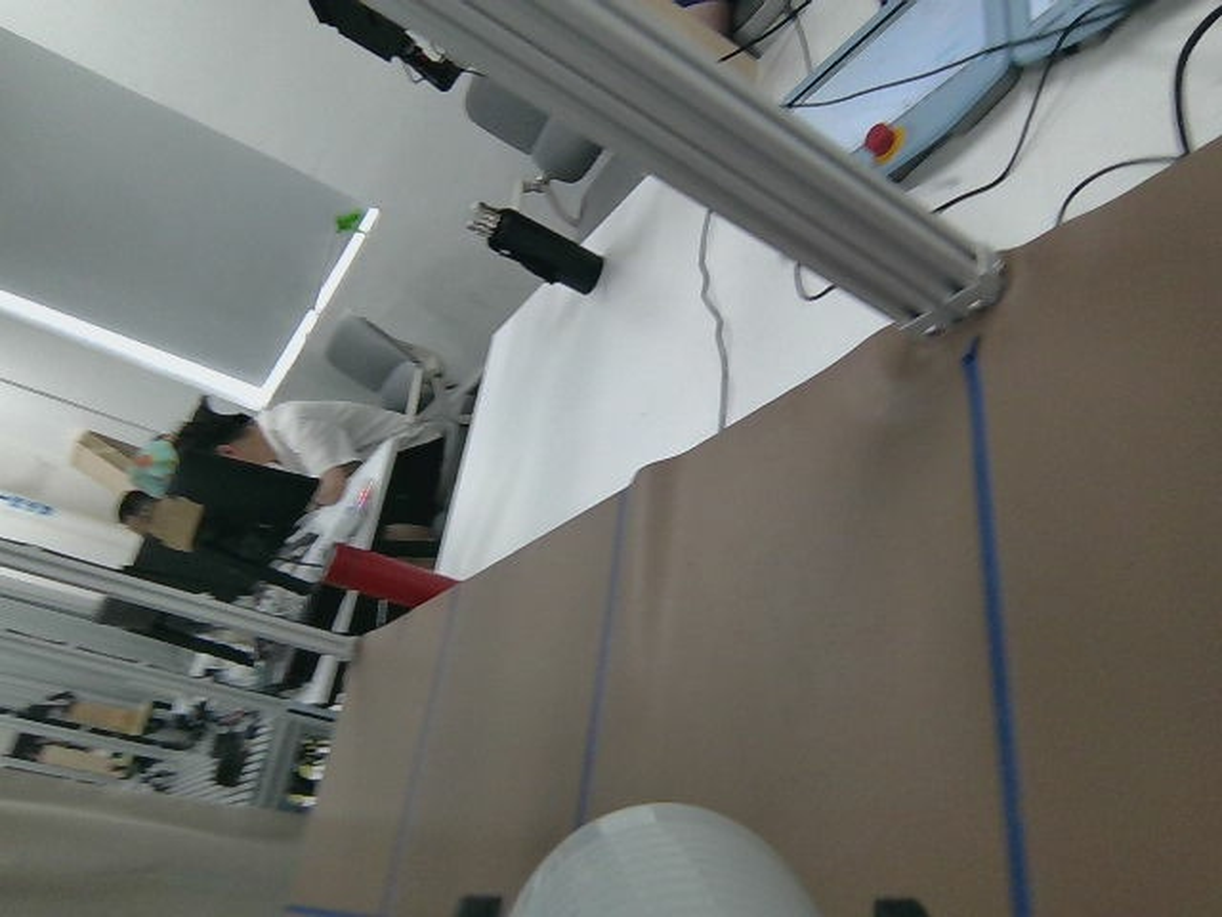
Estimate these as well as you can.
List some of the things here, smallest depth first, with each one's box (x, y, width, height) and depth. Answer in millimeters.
- red emergency stop button: [863, 122, 40, 40], 822 mm
- red cylinder: [323, 544, 133, 64], 1353 mm
- black cylindrical device: [468, 203, 135, 91], 1398 mm

